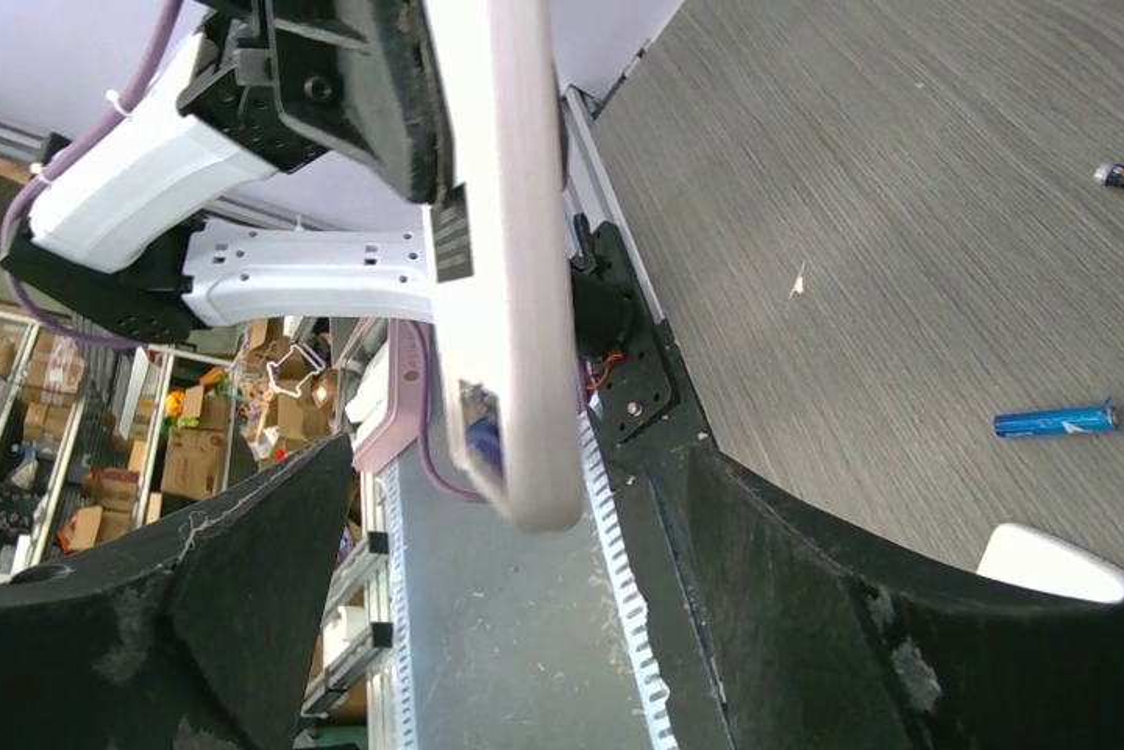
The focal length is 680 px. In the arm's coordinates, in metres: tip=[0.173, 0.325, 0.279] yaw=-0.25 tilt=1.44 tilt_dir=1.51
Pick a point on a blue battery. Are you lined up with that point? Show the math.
Blue battery: at (1079, 421)
Where the gripper would land if lowered vertically: (515, 453)
Offset right in the picture ≈ 0.039 m
Offset up in the picture ≈ 0.056 m
Picture right, in the arm's axes = (cos(yaw), sin(yaw)) = (cos(-0.25), sin(-0.25)) = (0.969, -0.247)
Picture up, in the arm's axes = (-sin(yaw), cos(yaw)) = (0.247, 0.969)
Move = offset right · picture right + offset up · picture up = 0.039 · (0.969, -0.247) + 0.056 · (0.247, 0.969) = (0.052, 0.045) m
New position = tip + move = (0.173, 0.325) + (0.052, 0.045) = (0.225, 0.370) m
Length of the move = √(0.052² + 0.045²) = 0.069 m
Lined up (within 0.02 m)? 0.069 ≥ 0.02, so no
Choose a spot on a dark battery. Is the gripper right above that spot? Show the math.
Dark battery: at (1116, 175)
Where the gripper would land if lowered vertically: (515, 453)
Offset right in the picture ≈ 0.084 m
Offset up in the picture ≈ 0.153 m
Picture right, in the arm's axes = (cos(yaw), sin(yaw)) = (cos(-0.25), sin(-0.25)) = (0.969, -0.247)
Picture up, in the arm's axes = (-sin(yaw), cos(yaw)) = (0.247, 0.969)
Move = offset right · picture right + offset up · picture up = 0.084 · (0.969, -0.247) + 0.153 · (0.247, 0.969) = (0.119, 0.128) m
New position = tip + move = (0.173, 0.325) + (0.119, 0.128) = (0.292, 0.453) m
Length of the move = √(0.119² + 0.128²) = 0.175 m
Lined up (within 0.02 m)? 0.175 ≥ 0.02, so no
